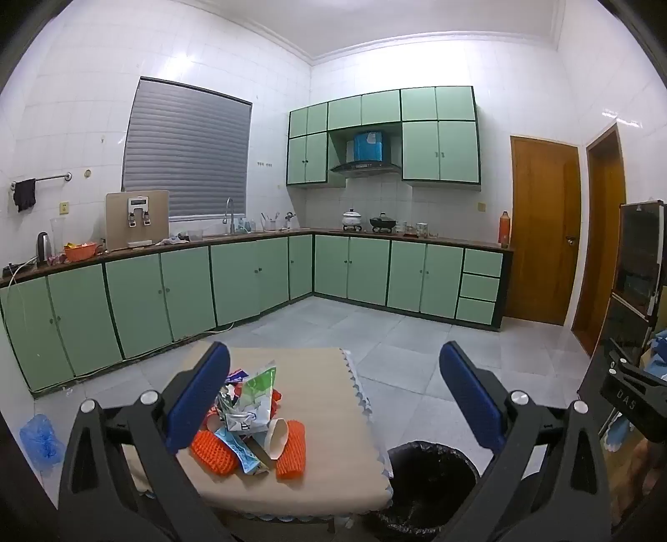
Which is farther from the spot the photo was taken from, the paper cup at (278, 438) or the small beige-covered table at (317, 375)?
=> the small beige-covered table
does the black-lined bin at (430, 480) sit closer to the lens than pixel (364, 204) does
Return a boolean.
=> true
I need to know if pixel (272, 185) is closer than 20 feet to the camera. Return a boolean.
=> true
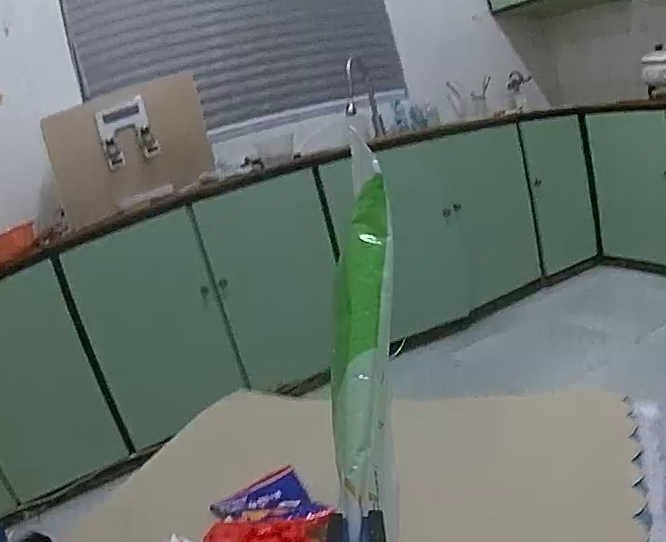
Which is farther from the spot the photo was taken from, the green bag at (366, 348) or pixel (176, 93)?
=> pixel (176, 93)
does pixel (314, 360) sit closer to the lens than pixel (595, 265) does
Return a boolean.
=> true
I need to know if pixel (528, 251) is closer than 10 feet to the camera. Return a boolean.
=> true
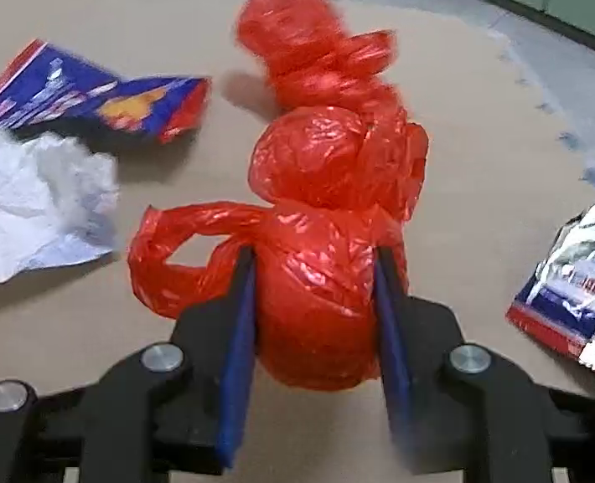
Which is farther from the spot the photo was taken from, pixel (169, 396) or the tan table at (482, 166)?
=> the tan table at (482, 166)
does pixel (569, 359) sit closer to the lens than pixel (134, 29) does
Return a boolean.
=> true
I need to know if pixel (541, 46) is closer than 9 feet to the camera. Return a boolean.
=> true
